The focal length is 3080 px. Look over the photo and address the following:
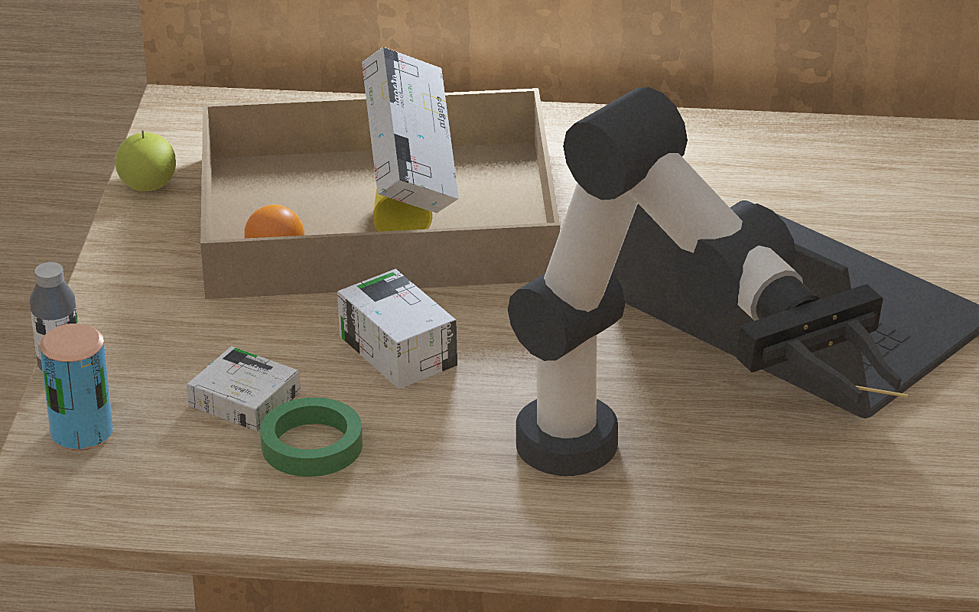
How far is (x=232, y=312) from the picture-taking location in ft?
11.276

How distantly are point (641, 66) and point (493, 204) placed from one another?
326 mm

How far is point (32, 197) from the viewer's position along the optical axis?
533.1 centimetres

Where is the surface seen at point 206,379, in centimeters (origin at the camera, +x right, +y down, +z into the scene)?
(-30.1, 7.9, 328.2)

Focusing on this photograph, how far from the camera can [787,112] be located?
3770mm

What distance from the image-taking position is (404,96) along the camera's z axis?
11.493ft

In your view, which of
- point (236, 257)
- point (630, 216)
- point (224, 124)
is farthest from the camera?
point (224, 124)

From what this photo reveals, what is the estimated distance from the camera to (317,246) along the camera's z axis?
135.03 inches

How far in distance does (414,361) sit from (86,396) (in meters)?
0.356

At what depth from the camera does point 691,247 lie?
116.70 inches

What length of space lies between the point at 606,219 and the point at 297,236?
551mm

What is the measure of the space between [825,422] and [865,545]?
8.09 inches

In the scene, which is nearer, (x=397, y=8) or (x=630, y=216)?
(x=630, y=216)

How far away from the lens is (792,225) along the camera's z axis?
139.45 inches

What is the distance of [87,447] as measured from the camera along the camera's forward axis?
10.587 ft

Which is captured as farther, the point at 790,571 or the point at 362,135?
the point at 362,135

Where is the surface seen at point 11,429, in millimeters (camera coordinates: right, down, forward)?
(-507, 131, 3265)

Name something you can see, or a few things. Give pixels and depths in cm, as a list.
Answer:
- box (398, 328): 329.9 cm
